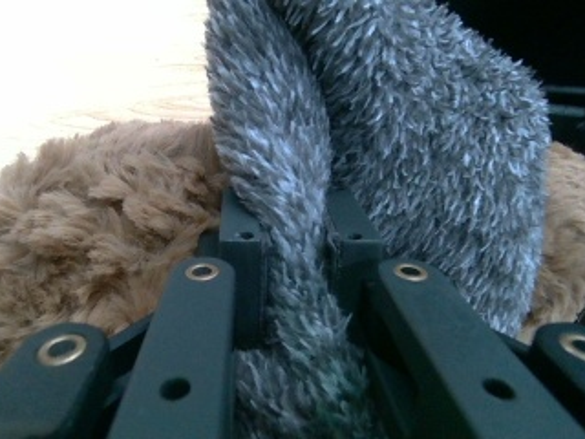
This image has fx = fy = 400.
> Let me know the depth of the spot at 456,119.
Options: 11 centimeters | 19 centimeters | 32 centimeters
11 centimeters
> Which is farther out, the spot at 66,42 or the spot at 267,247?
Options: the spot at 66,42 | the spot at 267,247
the spot at 66,42
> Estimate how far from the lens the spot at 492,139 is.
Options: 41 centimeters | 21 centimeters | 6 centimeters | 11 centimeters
11 centimeters
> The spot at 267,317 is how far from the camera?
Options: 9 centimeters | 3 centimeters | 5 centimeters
9 centimeters
